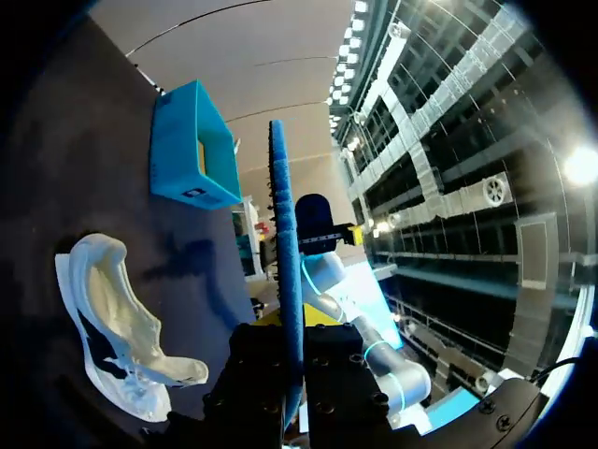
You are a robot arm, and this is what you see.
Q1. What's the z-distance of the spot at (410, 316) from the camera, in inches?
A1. About 228.2 in from the camera.

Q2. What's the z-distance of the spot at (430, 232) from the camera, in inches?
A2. About 192.5 in from the camera.

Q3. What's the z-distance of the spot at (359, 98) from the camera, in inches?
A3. About 221.0 in from the camera.

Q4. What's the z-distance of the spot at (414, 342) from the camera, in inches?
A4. About 211.5 in from the camera.

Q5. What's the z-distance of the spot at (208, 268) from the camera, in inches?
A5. About 23.8 in from the camera.

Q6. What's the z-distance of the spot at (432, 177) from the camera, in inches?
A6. About 155.0 in from the camera.

